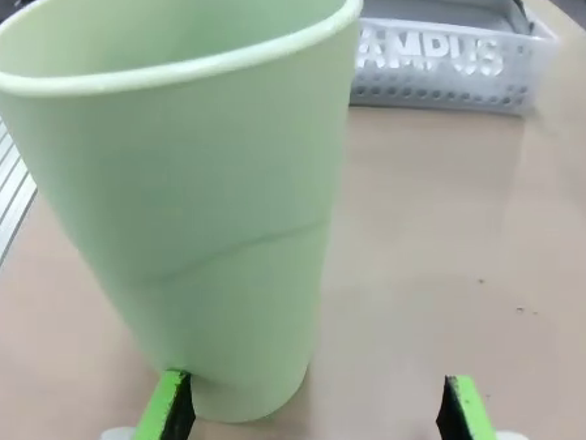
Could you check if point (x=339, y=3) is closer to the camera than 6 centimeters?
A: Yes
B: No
B
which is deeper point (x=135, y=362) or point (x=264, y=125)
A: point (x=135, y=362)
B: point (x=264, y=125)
A
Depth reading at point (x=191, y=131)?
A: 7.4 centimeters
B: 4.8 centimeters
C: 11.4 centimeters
A
